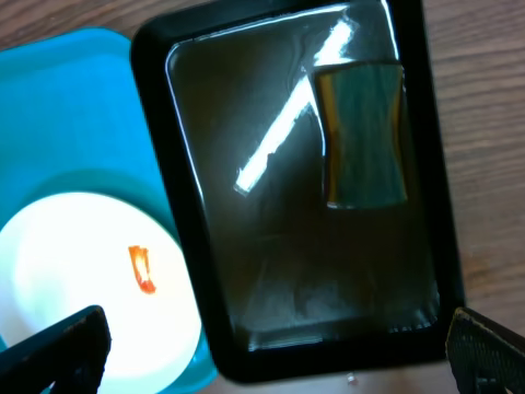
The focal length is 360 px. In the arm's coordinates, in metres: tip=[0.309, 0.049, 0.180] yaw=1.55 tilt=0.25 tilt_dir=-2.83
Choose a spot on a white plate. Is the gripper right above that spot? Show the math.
White plate: at (59, 261)
Spot straight below the gripper: (297, 195)
Offset right in the image ~ -0.206 m
Offset up in the image ~ -0.064 m
Image right, in the arm's axes = (cos(yaw), sin(yaw)) = (cos(1.55), sin(1.55)) = (0.021, 1.000)
Image up, in the arm's axes = (-sin(yaw), cos(yaw)) = (-1.000, 0.021)
Move = offset right * image right + offset up * image up = -0.206 * (0.021, 1.000) + (-0.064) * (-1.000, 0.021) = (0.060, -0.207) m
Target = tip + move = (0.309, 0.049) + (0.060, -0.207) = (0.369, -0.158) m
Length of the move = sqrt(0.060**2 + (-0.207)**2) = 0.216 m
Lined up (within 0.02 m)? 0.216 >= 0.02, so no
